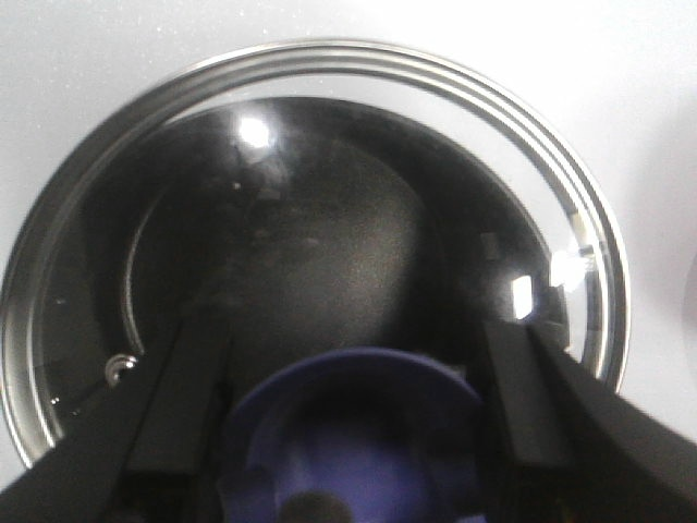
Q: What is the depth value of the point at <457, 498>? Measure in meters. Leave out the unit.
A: 0.105
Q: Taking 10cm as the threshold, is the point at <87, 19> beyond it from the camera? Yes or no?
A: Yes
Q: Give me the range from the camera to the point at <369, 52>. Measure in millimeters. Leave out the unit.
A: 190
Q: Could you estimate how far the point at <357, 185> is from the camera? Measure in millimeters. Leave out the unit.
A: 214
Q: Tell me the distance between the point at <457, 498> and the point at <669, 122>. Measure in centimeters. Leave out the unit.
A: 23.2
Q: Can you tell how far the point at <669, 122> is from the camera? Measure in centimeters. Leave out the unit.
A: 26.2
